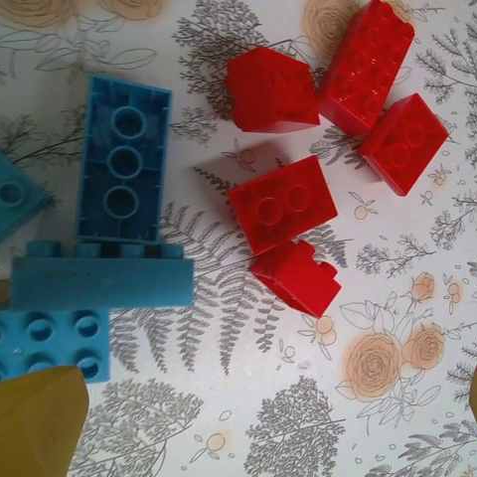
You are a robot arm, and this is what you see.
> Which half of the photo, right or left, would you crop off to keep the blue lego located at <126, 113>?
Right.
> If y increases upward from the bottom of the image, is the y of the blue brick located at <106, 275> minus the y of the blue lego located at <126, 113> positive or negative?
Negative.
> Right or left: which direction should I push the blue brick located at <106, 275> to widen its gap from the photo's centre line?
Left.
